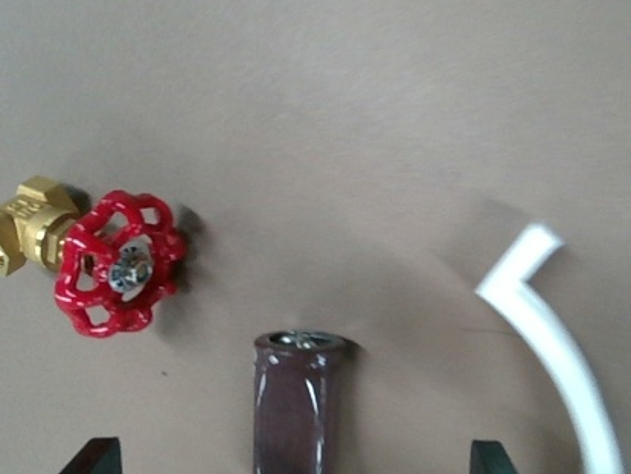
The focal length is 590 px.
### Length of the straight line joining the spot at pixel <352, 450> and the spot at pixel <578, 395>?
a) 3.2 inches
b) 6.9 inches
c) 14.9 inches
d) 32.3 inches
a)

### Length of the straight line joining the spot at pixel <404, 72> and the spot at pixel <32, 287>?
a) 44.7 inches
b) 6.9 inches
c) 24.0 inches
d) 12.8 inches
b)

### Length of the straight line joining the spot at pixel <389, 264> and the spot at pixel <358, 259>?
0.4 inches.

### Is the spot at pixel <389, 264> nearer the camera than the spot at pixel <578, 395> is?
a) No
b) Yes
a)

### Which object has the greater depth, the spot at pixel <352, 450> or the spot at pixel <595, 240>?
a) the spot at pixel <595, 240>
b) the spot at pixel <352, 450>
b)

### What's the camera's distance to the spot at pixel <32, 287>?
a) 5.5 inches
b) 9.8 inches
b)

### What depth does the camera see the spot at pixel <358, 259> at?
a) 22.7 inches
b) 8.0 inches
c) 13.5 inches
d) 38.4 inches
b)

